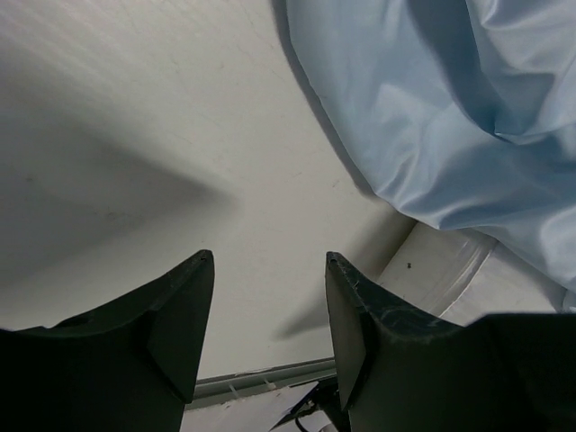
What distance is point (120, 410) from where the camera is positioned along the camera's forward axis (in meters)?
0.07

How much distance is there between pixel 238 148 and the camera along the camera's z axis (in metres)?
0.17

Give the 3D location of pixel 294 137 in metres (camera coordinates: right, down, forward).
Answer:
(0.007, -0.044, 0.189)

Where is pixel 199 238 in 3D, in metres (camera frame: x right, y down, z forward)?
(-0.045, 0.010, 0.194)

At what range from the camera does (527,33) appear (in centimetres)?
16.7

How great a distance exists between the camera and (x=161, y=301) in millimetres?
90

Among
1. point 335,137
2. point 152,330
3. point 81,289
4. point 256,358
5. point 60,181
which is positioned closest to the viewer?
point 152,330

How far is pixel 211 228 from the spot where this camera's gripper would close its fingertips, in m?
0.06

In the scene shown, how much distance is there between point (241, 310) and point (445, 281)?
164 millimetres

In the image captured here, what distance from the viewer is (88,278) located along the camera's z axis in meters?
0.17

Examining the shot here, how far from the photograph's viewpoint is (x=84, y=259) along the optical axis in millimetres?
157

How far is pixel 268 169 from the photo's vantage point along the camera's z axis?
193mm

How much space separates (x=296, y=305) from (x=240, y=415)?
7.35 inches

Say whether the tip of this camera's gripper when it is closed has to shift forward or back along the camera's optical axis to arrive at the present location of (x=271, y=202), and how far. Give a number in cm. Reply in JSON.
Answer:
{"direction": "forward", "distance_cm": 6.2}

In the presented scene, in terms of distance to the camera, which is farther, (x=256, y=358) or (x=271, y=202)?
(x=256, y=358)

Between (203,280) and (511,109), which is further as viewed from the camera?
(511,109)

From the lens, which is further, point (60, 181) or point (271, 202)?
point (271, 202)

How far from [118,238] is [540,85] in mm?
235

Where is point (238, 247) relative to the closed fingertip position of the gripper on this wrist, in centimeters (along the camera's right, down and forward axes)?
(-2.1, 0.1, 7.0)

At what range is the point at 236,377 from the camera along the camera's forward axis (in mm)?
352

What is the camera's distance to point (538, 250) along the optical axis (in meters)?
0.24

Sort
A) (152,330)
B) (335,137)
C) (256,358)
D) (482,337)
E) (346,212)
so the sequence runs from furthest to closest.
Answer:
(256,358) > (346,212) > (335,137) > (152,330) > (482,337)

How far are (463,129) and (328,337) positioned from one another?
0.30m

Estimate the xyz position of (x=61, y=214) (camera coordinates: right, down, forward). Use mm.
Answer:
(-87, -2, 138)

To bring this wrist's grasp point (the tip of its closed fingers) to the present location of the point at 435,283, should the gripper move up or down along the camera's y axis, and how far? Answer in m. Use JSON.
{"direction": "down", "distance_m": 0.036}

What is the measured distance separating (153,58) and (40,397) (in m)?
0.11

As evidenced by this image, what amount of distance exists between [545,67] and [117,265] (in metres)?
0.24
